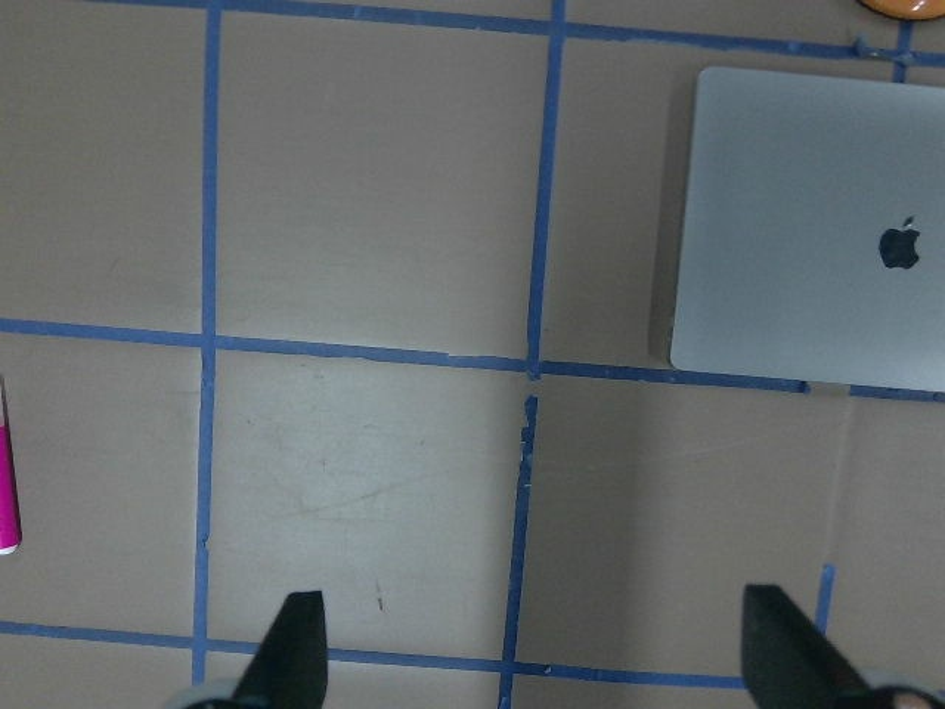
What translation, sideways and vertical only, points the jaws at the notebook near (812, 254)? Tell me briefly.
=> About 227 millimeters right and 93 millimeters up.
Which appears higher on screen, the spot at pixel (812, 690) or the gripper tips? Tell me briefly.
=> In the 2D image, the gripper tips appear higher than the spot at pixel (812, 690).
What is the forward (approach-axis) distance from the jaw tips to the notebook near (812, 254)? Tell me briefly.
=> The notebook near (812, 254): 348 millimeters.
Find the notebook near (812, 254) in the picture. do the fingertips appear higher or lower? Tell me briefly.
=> In the picture, the fingertips appear lower than the notebook near (812, 254).
